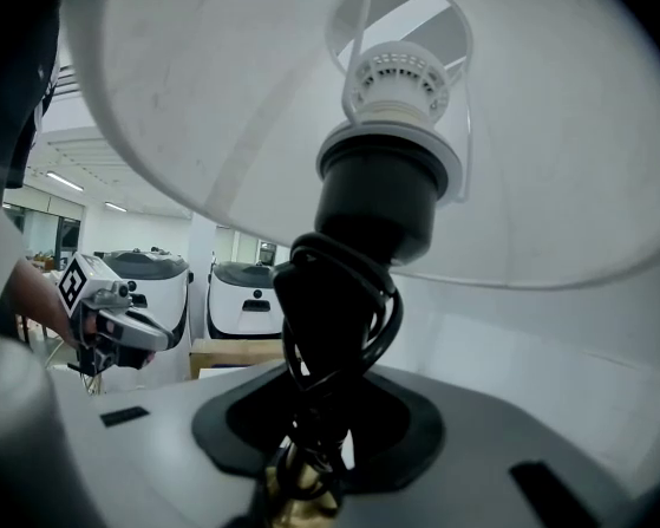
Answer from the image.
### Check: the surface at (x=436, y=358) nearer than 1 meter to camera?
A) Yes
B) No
A

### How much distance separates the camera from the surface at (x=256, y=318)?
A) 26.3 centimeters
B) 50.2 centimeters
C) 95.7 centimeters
C

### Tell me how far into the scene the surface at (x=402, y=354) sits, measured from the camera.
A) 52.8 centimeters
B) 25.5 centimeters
A

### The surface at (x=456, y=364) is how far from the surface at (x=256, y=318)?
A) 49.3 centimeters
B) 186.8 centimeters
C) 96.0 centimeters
C

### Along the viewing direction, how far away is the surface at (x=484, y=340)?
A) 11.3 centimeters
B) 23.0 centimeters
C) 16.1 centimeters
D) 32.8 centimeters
D

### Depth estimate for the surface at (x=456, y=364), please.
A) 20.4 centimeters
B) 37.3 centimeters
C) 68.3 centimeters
B

